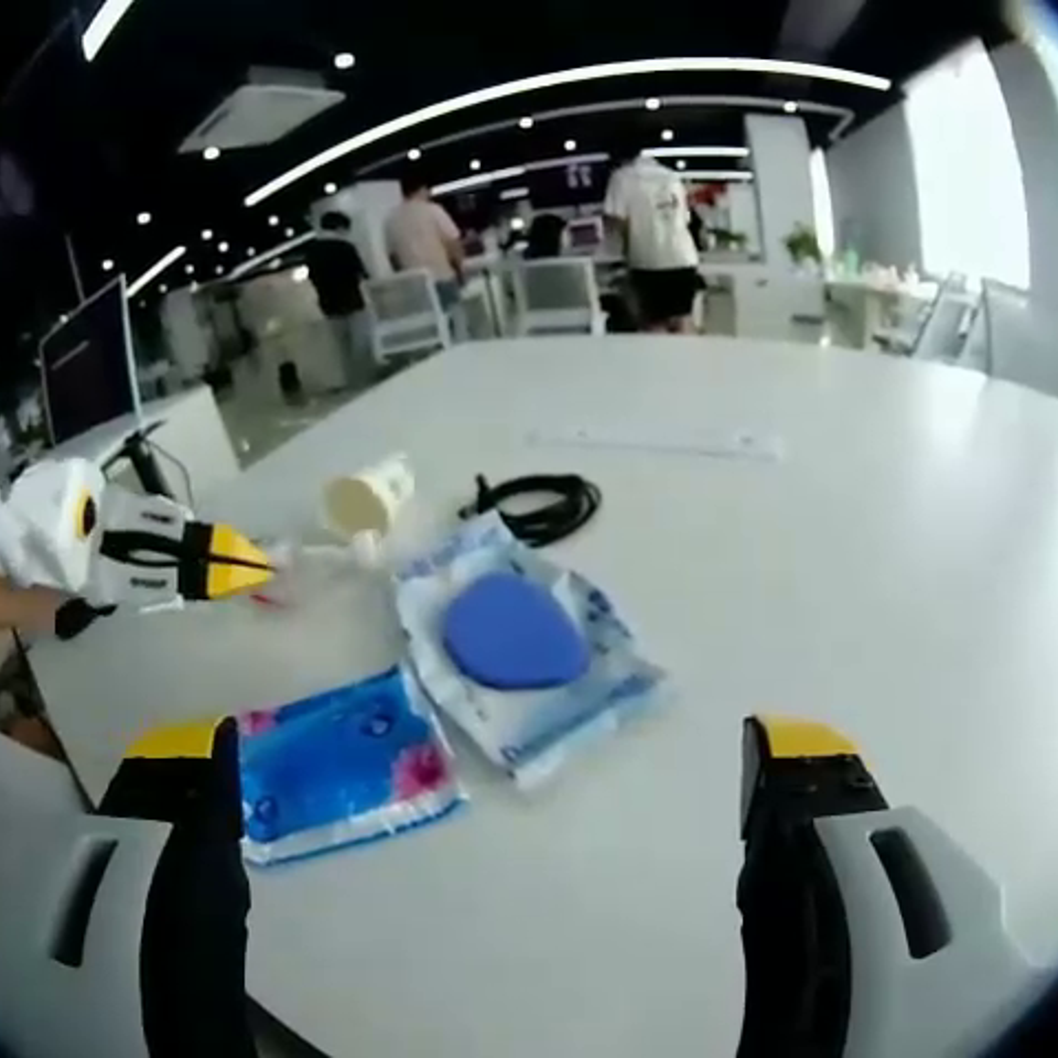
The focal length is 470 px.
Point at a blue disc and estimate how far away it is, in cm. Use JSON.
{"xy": [512, 640], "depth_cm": 28.0}
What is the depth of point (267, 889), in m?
0.162
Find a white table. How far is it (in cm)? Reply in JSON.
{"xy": [832, 552], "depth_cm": 29.2}
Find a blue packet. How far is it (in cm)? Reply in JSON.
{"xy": [336, 761], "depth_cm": 22.1}
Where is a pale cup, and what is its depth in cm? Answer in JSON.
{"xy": [364, 494], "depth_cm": 39.4}
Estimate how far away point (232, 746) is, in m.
0.089
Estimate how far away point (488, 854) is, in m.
0.176
